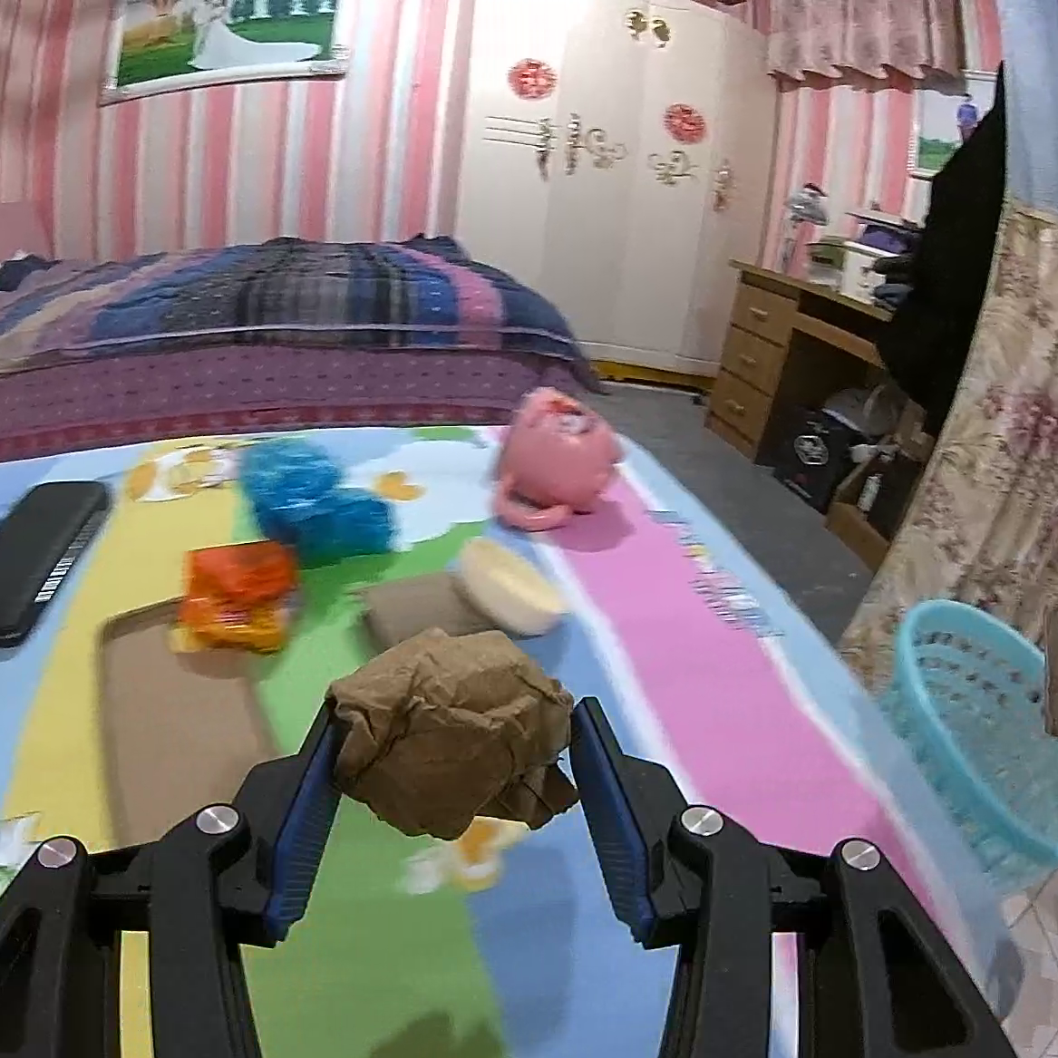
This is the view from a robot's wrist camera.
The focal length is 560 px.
In the real world, how wide is the blue plastic wad located at (313, 509)? In centimeters, please. Leave out the unit. -> 5.3
Which lies at a shorter distance from the camera: the tabletop located at (684, 654) or the crumpled brown paper located at (458, 731)? -> crumpled brown paper
the depth at the blue plastic wad located at (313, 509)? In centimeters, please. Leave out the unit. -> 28.5
Could you figure out which of the pink mug located at (558, 459) and the orange wrapper located at (240, 599) is farther away? -> pink mug
What's the distance to the black case located at (27, 563) from the camera position? In centimeters, please. Leave out the unit. -> 26.9
